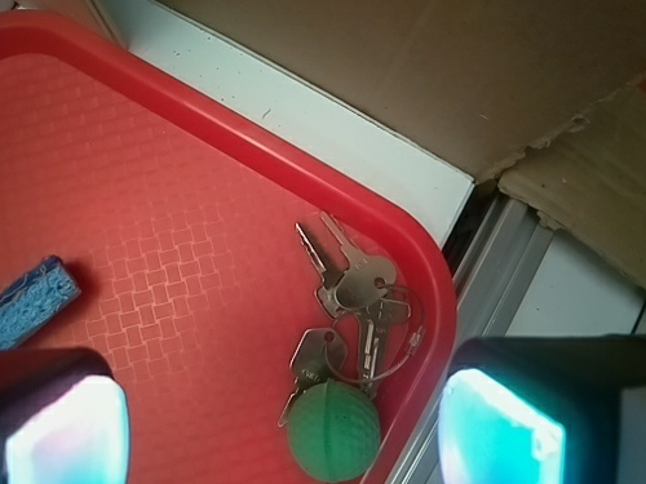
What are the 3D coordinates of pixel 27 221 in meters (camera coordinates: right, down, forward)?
(-0.153, -0.010, 0.203)

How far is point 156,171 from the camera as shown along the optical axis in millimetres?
215

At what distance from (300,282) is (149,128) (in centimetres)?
11.5

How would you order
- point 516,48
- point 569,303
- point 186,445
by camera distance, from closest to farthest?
1. point 516,48
2. point 186,445
3. point 569,303

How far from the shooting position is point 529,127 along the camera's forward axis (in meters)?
0.179

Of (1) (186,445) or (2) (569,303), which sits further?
(2) (569,303)

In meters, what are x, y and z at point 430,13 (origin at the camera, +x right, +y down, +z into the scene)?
(0.039, -0.082, 0.152)

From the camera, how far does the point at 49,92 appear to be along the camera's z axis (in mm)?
214

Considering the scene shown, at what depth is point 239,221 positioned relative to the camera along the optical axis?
0.216m

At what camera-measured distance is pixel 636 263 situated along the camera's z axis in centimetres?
22.4

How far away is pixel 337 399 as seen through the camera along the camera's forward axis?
0.178m

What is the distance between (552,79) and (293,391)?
0.170m

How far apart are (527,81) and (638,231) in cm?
12.4

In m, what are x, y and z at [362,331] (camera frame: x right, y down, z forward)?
(0.019, 0.043, 0.211)

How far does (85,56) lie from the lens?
210 millimetres

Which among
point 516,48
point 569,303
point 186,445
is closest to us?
point 516,48

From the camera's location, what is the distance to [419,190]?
0.233 metres

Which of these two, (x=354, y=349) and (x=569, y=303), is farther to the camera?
(x=569, y=303)

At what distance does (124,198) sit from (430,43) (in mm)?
162

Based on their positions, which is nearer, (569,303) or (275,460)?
(275,460)

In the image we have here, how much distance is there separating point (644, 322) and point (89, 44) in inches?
13.77

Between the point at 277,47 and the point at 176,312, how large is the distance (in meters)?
0.149

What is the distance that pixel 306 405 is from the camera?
0.592 ft
